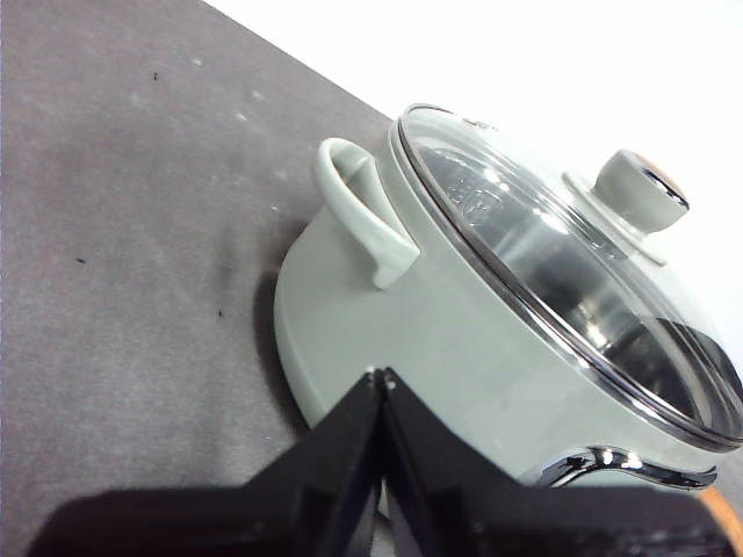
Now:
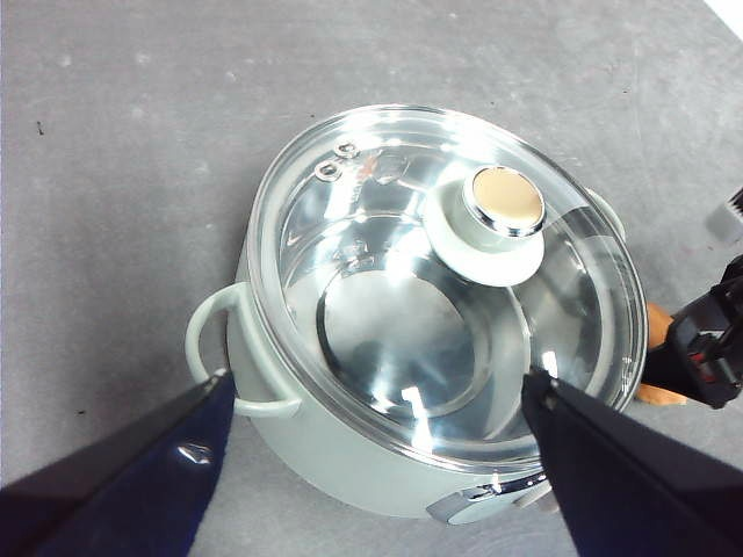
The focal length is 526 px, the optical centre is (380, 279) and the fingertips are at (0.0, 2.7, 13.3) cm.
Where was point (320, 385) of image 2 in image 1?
[460, 229]
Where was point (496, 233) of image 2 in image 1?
[657, 187]
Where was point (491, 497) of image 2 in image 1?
[618, 471]
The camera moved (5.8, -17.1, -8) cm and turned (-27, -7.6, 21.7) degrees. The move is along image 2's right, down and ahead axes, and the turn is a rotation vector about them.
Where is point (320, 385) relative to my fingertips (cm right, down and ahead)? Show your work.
Match in image 1: (460, 229)
Lens distortion: small
Without the rotation = (460, 229) rotated by (27, 7.6, -21.7) degrees = (472, -105)
Parallax in y = -105 - 385 = -490 px
Pixels from centre = -105 - 279 = -384 px
Depth = (focal length · move down - pixels from centre · move ahead) / parallax = (526 · (-17.1) - (-384) · (-8)) / (-490) = (-8994.6 - 3072) / (-490) = -12066.6 / (-490) = 24.6 cm
Right of the camera = (x - centre x) · depth / focal length = (320 - 380) · 24.6 / 526 = -2.8 cm
Down from the camera = (y - centre y) · depth / focal length = (385 - 279) · 24.6 / 526 = 5.0 cm
From the fingertips = (right, down, depth) - fingertips = (-2.8, 5.0, 24.6) - (0.0, 2.7, 13.3) = (-2.8, 2.3, 11.3) cm
Is that point where the fingertips would close? no
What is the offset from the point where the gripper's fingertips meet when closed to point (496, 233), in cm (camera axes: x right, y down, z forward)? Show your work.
Match in image 1: (657, 187)
Lens distortion: small
Without the rotation = (657, 187) rotated by (27, 7.6, -21.7) degrees = (723, -308)
Parallax in y = -308 - 233 = -541 px
Pixels from centre = -308 - 279 = -587 px
Depth = (focal length · move down - pixels from centre · move ahead) / parallax = (526 · (-17.1) - (-587) · (-8)) / (-541) = (-8994.6 - 4696) / (-541) = -13690.6 / (-541) = 25.3 cm
Right of the camera = (x - centre x) · depth / focal length = (496 - 380) · 25.3 / 526 = 5.6 cm
Down from the camera = (y - centre y) · depth / focal length = (233 - 279) · 25.3 / 526 = -2.2 cm
From the fingertips = (right, down, depth) - fingertips = (5.6, -2.2, 25.3) - (0.0, 2.7, 13.3) = (5.6, -4.9, 12.0) cm
Is that point where the fingertips would close? no
